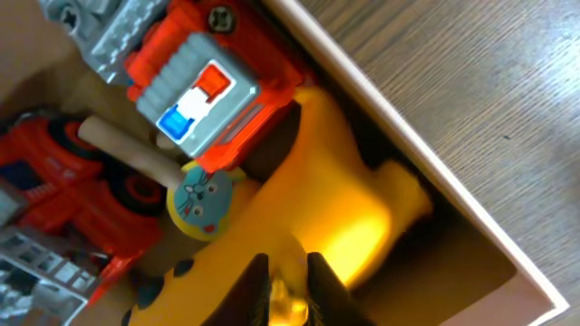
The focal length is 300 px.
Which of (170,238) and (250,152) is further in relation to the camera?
(170,238)

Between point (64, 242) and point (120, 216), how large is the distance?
0.025 m

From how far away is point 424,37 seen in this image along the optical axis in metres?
0.151

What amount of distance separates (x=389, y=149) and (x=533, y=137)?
0.078 meters

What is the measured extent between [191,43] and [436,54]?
0.127 meters

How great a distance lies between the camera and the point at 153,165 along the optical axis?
16.2 cm

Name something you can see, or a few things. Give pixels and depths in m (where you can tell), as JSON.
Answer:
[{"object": "yellow face disc", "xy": [200, 199], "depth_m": 0.172}, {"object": "red toy", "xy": [62, 181], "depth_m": 0.139}, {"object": "yellow toy", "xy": [352, 181]}]

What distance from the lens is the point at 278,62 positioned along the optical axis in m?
0.109

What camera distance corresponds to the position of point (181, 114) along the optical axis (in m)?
0.088

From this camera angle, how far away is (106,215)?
5.70 inches

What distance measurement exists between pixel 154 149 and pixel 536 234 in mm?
227

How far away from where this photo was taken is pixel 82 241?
0.135 meters

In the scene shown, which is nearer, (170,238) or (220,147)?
(220,147)

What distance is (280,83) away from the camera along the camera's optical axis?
109mm

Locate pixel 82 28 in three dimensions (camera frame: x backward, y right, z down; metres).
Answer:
(-0.108, -0.077, -0.050)

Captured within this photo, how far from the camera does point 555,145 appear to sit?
0.158 metres

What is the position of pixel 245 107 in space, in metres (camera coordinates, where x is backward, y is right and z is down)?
(-0.092, -0.014, -0.018)

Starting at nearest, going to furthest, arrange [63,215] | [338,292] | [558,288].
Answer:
1. [338,292]
2. [63,215]
3. [558,288]
